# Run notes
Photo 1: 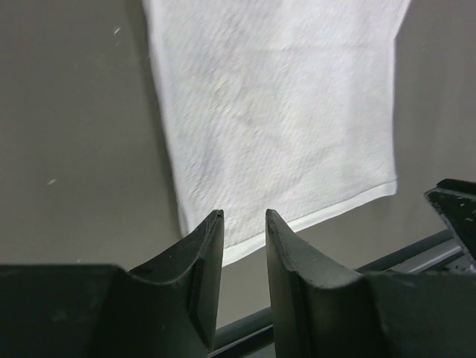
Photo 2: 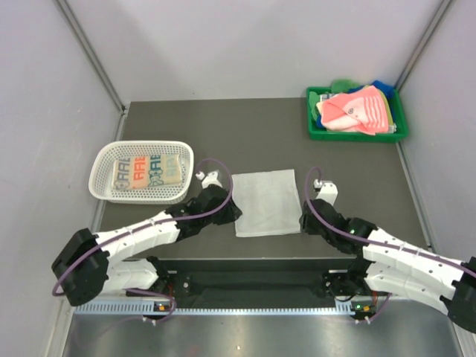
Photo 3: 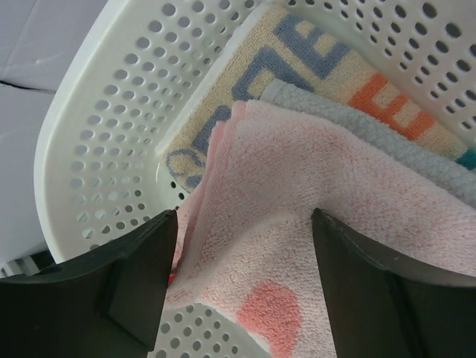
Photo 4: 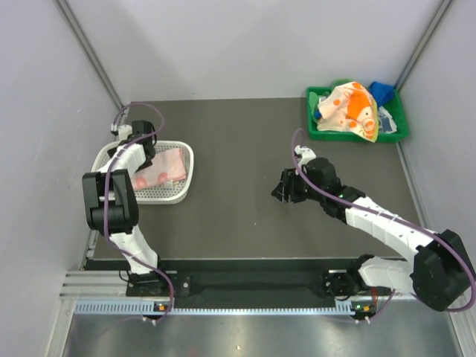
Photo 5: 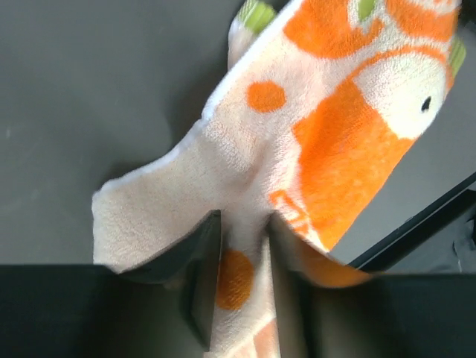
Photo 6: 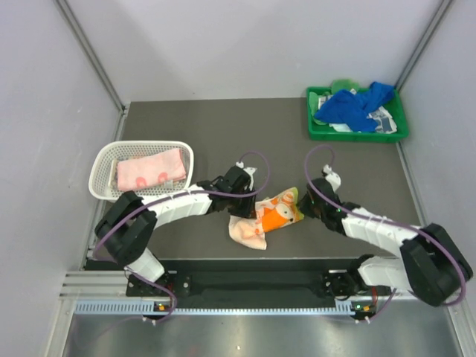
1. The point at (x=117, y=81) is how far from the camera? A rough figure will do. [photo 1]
169 mm
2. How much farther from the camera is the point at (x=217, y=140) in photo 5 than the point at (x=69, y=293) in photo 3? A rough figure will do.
86 mm
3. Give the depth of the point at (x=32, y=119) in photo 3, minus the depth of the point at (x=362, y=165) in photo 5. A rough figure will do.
75 mm
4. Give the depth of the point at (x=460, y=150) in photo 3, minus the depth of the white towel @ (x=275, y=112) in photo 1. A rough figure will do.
-81 mm
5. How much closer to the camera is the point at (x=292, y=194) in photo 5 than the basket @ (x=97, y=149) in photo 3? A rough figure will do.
54 mm
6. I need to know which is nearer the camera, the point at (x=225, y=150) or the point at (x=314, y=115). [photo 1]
The point at (x=225, y=150)
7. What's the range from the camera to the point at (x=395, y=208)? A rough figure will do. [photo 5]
249 mm
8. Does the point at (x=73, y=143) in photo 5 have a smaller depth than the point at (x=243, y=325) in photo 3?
Yes
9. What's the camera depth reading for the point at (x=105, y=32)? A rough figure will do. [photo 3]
149 mm
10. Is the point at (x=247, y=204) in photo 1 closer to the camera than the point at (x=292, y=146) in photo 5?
No
